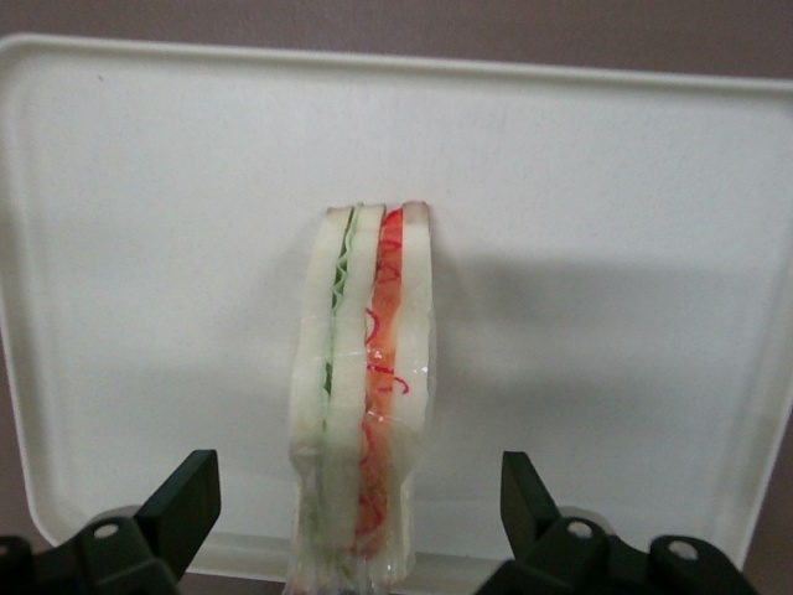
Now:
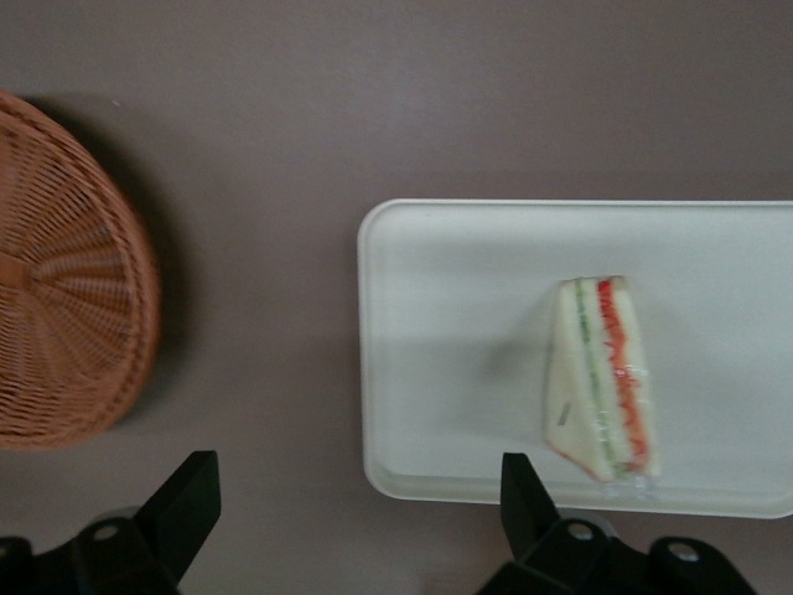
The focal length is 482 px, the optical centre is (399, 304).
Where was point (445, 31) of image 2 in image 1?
out of view
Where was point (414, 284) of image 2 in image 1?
[89, 202]
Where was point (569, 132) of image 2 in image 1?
out of view
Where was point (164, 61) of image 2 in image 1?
out of view
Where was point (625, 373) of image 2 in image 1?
[384, 366]
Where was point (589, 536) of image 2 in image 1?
on the gripper
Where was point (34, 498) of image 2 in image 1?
out of view
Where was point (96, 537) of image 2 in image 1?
on the gripper
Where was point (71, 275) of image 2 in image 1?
out of view
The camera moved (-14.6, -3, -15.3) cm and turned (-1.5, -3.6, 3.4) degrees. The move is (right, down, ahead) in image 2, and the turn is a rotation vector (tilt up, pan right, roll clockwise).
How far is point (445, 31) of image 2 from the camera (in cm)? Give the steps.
Same point in image 1: out of view, so can't triangulate
Estimated depth ≈ 33.2 cm
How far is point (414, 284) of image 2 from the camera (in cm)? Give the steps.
Same point in image 1: (89, 202)
Lens distortion: small
Corrected for the turn = (89, 202) rotated by (1.5, 3.6, -3.4) degrees = (123, 210)
Disparity in x = 123 − 414 = -291 px
Pixels from centre = 123 − 399 = -276 px
Depth = (focal length × move right − pixels from centre × move ahead) / disparity = (482 × (-14.6) − (-276) × (-15.3)) / (-291) = (-7037.2 − 4222.8) / (-291) = -11260 / (-291) = 38.7 cm
